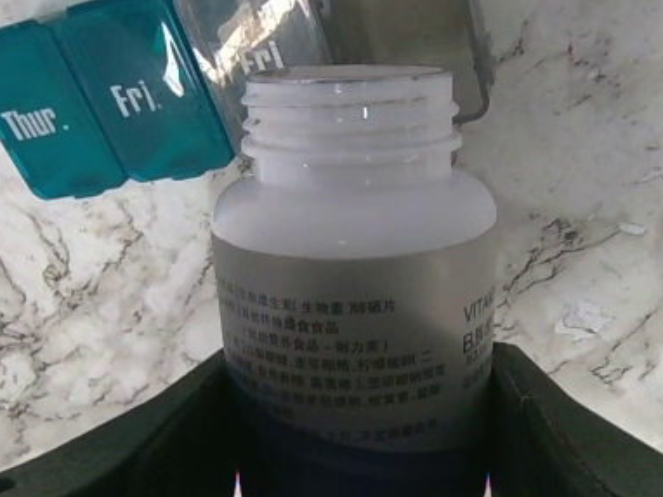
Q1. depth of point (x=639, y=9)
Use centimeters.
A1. 13.4 cm

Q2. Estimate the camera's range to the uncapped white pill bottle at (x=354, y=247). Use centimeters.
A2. 9.9 cm

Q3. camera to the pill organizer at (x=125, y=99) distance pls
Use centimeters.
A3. 14.9 cm

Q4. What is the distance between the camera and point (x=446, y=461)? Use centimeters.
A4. 11.3 cm

